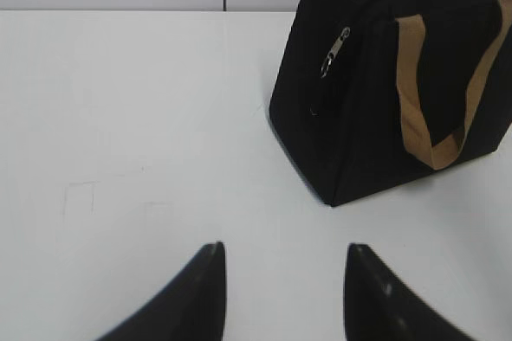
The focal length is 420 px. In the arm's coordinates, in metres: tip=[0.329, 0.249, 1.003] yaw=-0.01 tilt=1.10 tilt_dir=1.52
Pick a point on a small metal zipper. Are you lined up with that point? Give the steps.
Small metal zipper: pixel (335, 52)
Where the gripper would land if it went straight down: below the image
Gap right in the image ~ 0.049 m
Gap up in the image ~ 0.242 m
Image right, in the arm's axes = (cos(yaw), sin(yaw)) = (cos(-0.01), sin(-0.01)) = (1.000, -0.010)
Image up, in the arm's axes = (-sin(yaw), cos(yaw)) = (0.010, 1.000)
Move = gap right * image right + gap up * image up = 0.049 * (1.000, -0.010) + 0.242 * (0.010, 1.000) = (0.051, 0.242) m
New position = tip + move = (0.329, 0.249) + (0.051, 0.242) = (0.380, 0.491) m
Distance to move = sqrt(0.051**2 + 0.242**2) = 0.247 m
Lined up (within 0.02 m)? 0.247 >= 0.02, so no
